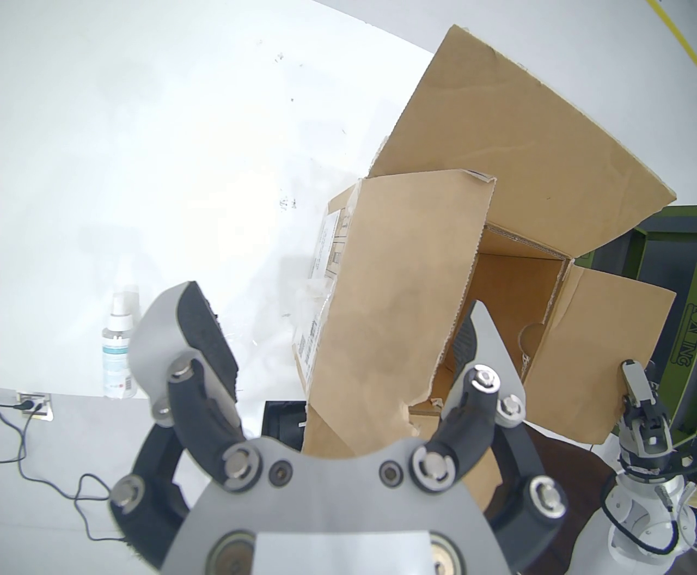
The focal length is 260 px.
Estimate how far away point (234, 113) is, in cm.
33.4
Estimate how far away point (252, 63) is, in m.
0.327
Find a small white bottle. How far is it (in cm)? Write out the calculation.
Location: (120, 386)
Opposite edges: (115, 293), (120, 398)
Span in pixels = √((120 − 115)² + (398 − 293)²) = 105 px
Actual span ≈ 13.8 cm
Distance = focal length × actual span / span in pixels = 260 × 13.8 / 105 = 34.2 cm
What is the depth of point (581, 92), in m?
1.094
